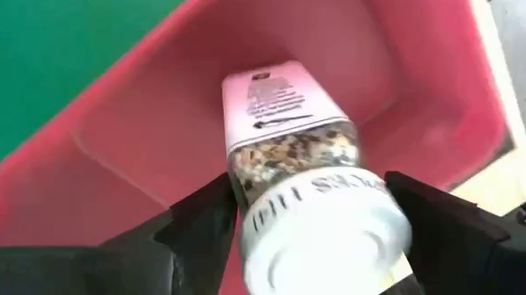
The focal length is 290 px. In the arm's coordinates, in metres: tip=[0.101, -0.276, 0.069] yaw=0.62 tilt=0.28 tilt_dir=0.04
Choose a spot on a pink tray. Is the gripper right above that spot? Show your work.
Pink tray: pixel (418, 71)
Spot straight below the gripper: (314, 185)
Gap right in the image ~ 0.075 m
Gap up in the image ~ 0.023 m
Image right, in the arm's axes = (cos(yaw), sin(yaw)) = (cos(0.62), sin(0.62)) = (0.814, 0.581)
Image up, in the arm's axes = (-sin(yaw), cos(yaw)) = (-0.581, 0.814)
Move = gap right * image right + gap up * image up = 0.075 * (0.814, 0.581) + 0.023 * (-0.581, 0.814) = (0.048, 0.062) m
Target = tip + move = (0.101, -0.276) + (0.048, 0.062) = (0.149, -0.214) m
Distance to move = sqrt(0.048**2 + 0.062**2) = 0.078 m
Lined up (within 0.02 m)? 0.078 >= 0.02, so no
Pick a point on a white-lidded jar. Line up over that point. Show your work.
White-lidded jar: pixel (305, 196)
Spot straight below the gripper: (314, 185)
Gap right in the image ~ -0.013 m
Gap up in the image ~ 0.022 m (measured parallel to the ground, though from here the point appears below the landing spot)
Image right, in the arm's axes = (cos(yaw), sin(yaw)) = (cos(0.62), sin(0.62)) = (0.814, 0.581)
Image up, in the arm's axes = (-sin(yaw), cos(yaw)) = (-0.581, 0.814)
Move = gap right * image right + gap up * image up = -0.013 * (0.814, 0.581) + 0.022 * (-0.581, 0.814) = (-0.023, 0.010) m
Target = tip + move = (0.101, -0.276) + (-0.023, 0.010) = (0.078, -0.266) m
Distance to move = sqrt((-0.023)**2 + 0.010**2) = 0.025 m
Lined up before moving (within 0.02 m)? 0.025 >= 0.02, so no
